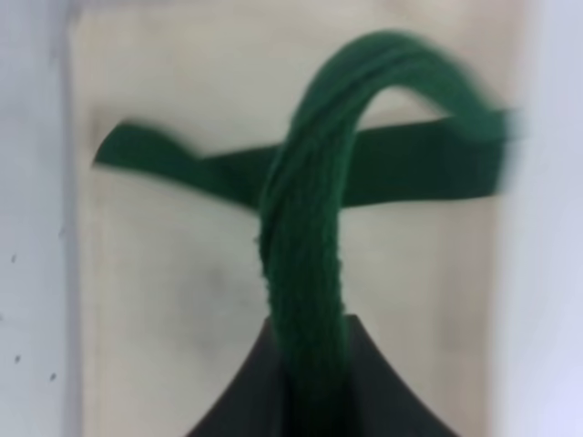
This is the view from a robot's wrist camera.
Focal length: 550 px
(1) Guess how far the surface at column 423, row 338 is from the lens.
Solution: about 13.6 inches
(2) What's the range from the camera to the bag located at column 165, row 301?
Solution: about 13.3 inches
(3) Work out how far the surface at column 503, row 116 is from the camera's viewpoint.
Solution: about 13.3 inches
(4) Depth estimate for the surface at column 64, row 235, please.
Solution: about 13.1 inches
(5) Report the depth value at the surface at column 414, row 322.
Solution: about 13.6 inches
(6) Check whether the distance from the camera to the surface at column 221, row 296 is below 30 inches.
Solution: yes
